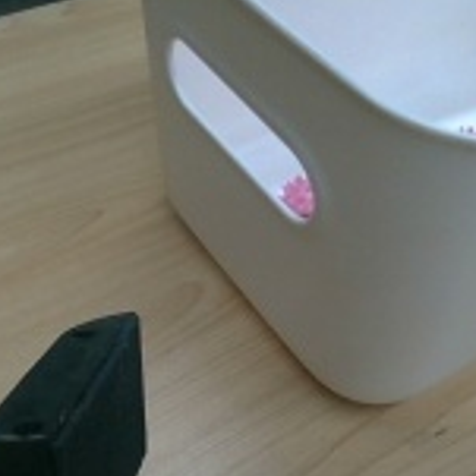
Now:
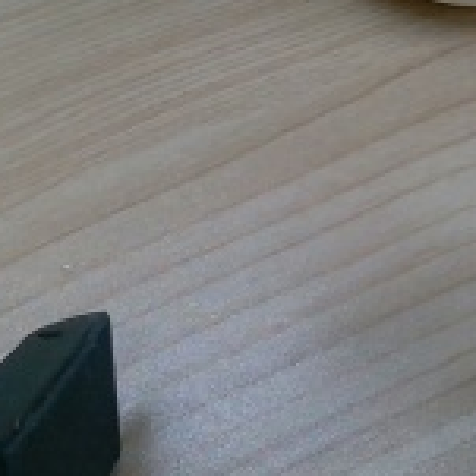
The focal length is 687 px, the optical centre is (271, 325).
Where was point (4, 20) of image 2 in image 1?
hidden
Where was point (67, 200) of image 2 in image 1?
out of view
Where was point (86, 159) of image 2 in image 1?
out of view
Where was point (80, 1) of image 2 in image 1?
[155, 403]
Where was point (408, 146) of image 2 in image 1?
out of view
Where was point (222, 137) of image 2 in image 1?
out of view
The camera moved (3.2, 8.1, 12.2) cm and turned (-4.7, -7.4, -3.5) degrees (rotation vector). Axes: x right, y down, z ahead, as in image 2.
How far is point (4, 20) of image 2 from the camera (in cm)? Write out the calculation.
Same point in image 1: hidden, so can't triangulate
Depth ≈ 15.3 cm
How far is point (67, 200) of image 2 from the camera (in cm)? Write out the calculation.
Same point in image 1: out of view, so can't triangulate
Depth ≈ 12.9 cm
